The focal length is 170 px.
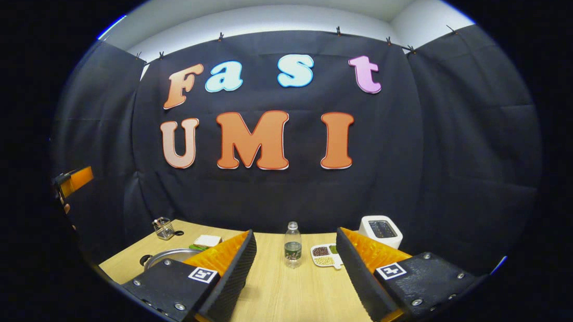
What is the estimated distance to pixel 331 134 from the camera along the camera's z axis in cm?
74.1

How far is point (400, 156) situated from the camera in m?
0.742

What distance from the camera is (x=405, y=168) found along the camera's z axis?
745 millimetres

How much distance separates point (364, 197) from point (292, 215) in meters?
0.379

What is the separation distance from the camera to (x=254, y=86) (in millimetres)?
718

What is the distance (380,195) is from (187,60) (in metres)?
1.459

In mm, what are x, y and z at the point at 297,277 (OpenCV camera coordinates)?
(34, 447, 431)

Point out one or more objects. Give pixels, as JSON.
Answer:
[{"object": "wire holder", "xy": [163, 228]}, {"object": "water bottle", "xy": [292, 244]}]

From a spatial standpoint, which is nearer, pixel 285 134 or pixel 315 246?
pixel 315 246

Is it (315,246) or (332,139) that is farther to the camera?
(332,139)

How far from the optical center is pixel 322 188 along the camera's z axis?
766mm

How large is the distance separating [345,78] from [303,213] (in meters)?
0.797

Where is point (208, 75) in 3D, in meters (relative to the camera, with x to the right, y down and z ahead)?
(-0.423, -0.515, 0.710)

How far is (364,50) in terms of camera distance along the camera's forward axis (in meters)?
0.691

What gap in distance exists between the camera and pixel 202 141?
0.740 m

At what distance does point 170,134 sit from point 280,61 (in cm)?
71.8

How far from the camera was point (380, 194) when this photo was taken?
0.761 meters

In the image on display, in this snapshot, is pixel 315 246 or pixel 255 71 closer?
pixel 315 246
